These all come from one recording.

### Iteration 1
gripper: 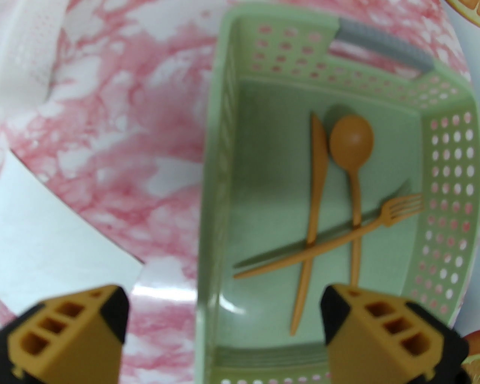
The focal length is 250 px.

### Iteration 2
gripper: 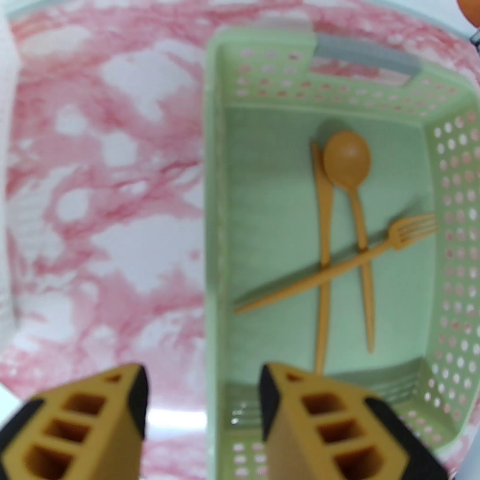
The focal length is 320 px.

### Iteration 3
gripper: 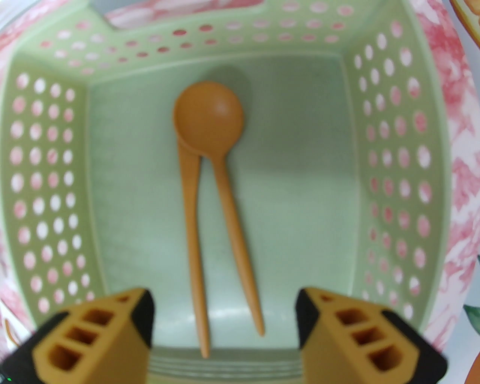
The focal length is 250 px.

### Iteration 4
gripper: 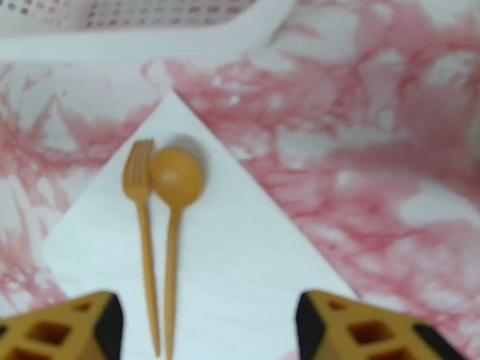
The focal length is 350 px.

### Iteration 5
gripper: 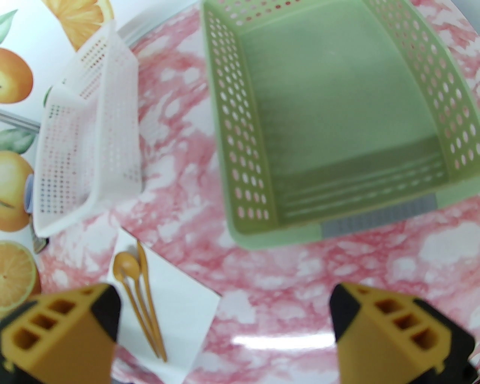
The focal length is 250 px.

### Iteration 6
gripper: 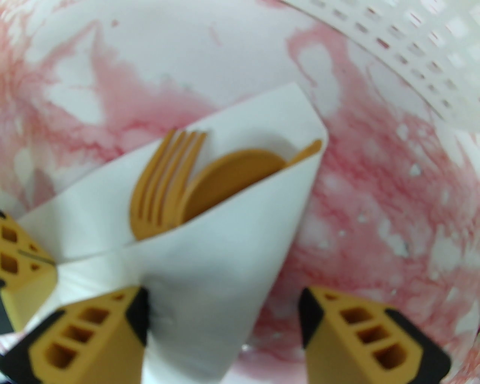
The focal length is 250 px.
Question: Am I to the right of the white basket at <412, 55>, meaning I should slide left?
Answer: no

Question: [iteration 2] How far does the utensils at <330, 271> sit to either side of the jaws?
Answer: right 3.5 in

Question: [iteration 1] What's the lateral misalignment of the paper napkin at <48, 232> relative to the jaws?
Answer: left 6.8 in

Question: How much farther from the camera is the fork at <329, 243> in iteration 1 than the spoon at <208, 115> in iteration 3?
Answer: 1.6 in

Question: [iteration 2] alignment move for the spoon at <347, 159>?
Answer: right 4.0 in, then up 1.3 in

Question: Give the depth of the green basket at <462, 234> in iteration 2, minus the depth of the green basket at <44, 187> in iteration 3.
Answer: 2.4 in

